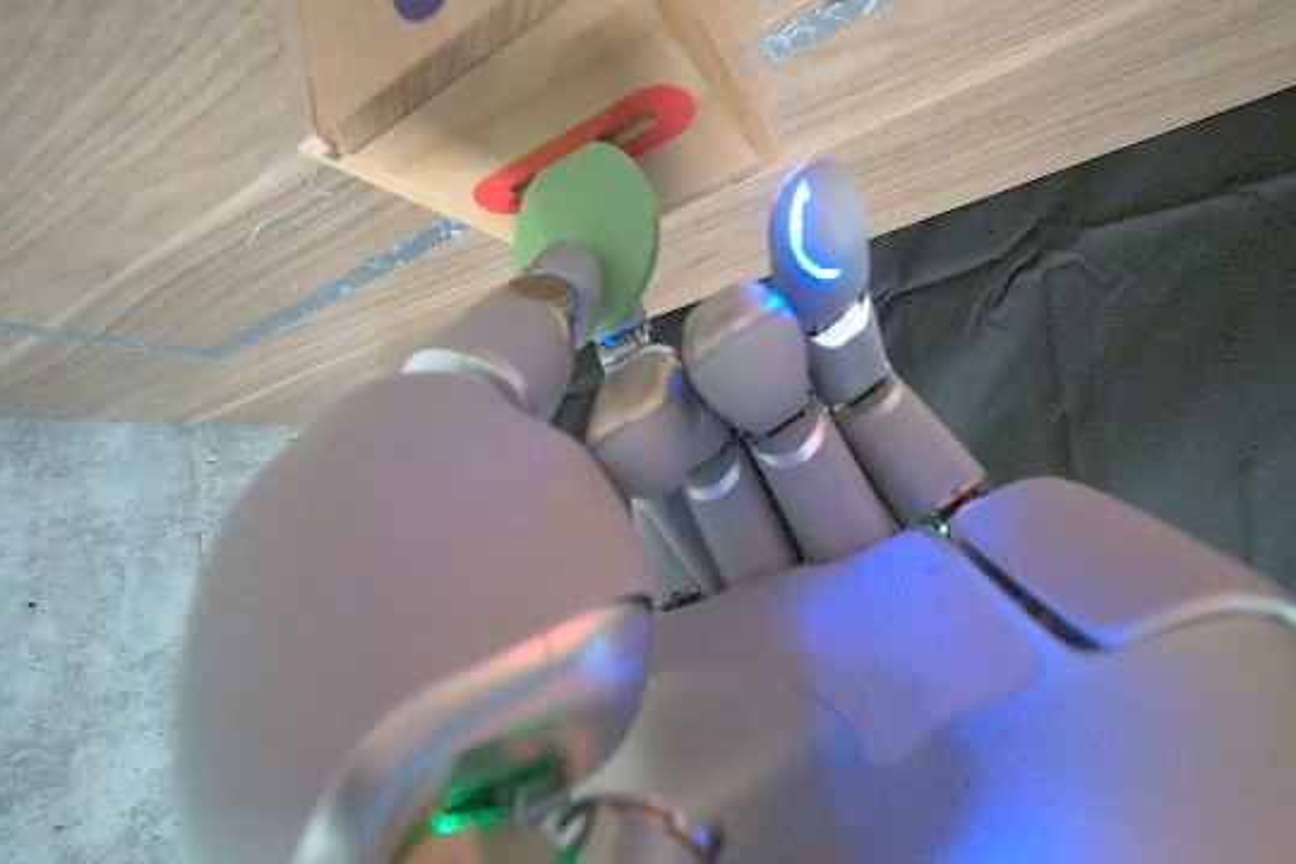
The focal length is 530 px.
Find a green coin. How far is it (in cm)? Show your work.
Position in the image: (589, 200)
Edges: (531, 181), (654, 268)
Size in the image = √((654 − 531)² + (268 − 181)²) = 151 px
True size ≈ 3.6 cm
Distance from the camera = focal length × true size / size in the image = 530 × 3.6 / 151 = 12.6 cm
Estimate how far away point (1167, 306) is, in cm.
40.2
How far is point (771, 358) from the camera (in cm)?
8.1
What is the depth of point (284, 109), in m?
0.215
